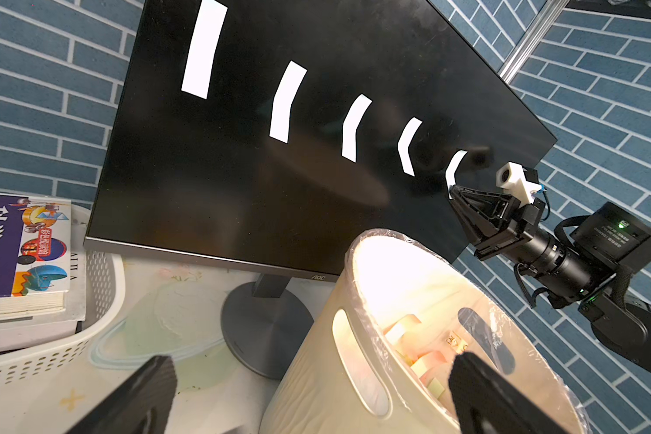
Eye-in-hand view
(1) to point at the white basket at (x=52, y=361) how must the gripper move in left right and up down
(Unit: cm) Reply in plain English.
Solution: Depth aside, aligning with the white basket at (x=52, y=361) needs a move of 31 cm to the left and 24 cm down.
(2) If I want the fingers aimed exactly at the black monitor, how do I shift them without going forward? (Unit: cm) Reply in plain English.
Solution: Aligning the claw with the black monitor in the end effector's frame takes 0 cm to the left and 3 cm up.
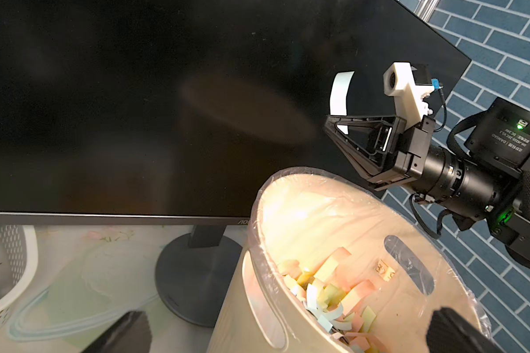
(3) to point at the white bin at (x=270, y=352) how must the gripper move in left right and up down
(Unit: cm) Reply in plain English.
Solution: Depth aside, aligning with the white bin needs a move of 2 cm to the left and 17 cm down.
